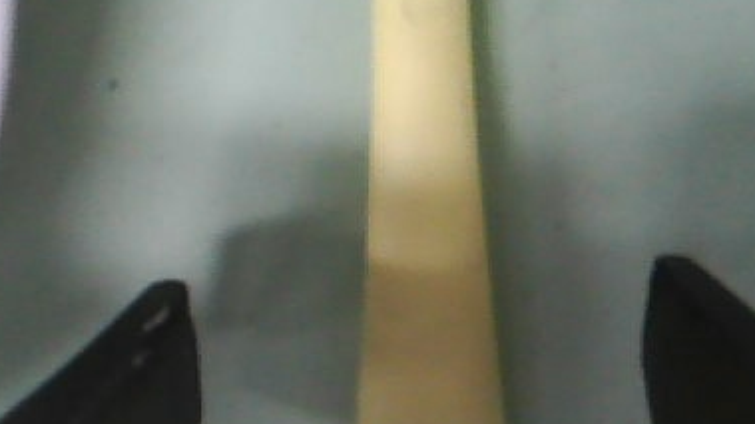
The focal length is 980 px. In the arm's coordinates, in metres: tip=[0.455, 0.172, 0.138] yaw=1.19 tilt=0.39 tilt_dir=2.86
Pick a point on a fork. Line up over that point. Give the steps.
Fork: at (419, 62)
Spot straight below the gripper: (439, 328)
Offset right in the picture ≈ -0.002 m
Offset up in the picture ≈ 0.034 m
Picture right, in the arm's axes = (cos(yaw), sin(yaw)) = (cos(1.19), sin(1.19)) = (0.372, 0.928)
Picture up, in the arm's axes = (-sin(yaw), cos(yaw)) = (-0.928, 0.372)
Move = offset right × picture right + offset up × picture up = -0.002 × (0.372, 0.928) + 0.034 × (-0.928, 0.372) = (-0.032, 0.011) m
Goal = tip + move = (0.455, 0.172) + (-0.032, 0.011) = (0.423, 0.183) m
Distance to move = √((-0.032)² + 0.011²) = 0.034 m
Lined up already (within 0.02 m)? 0.034 ≥ 0.02, so no
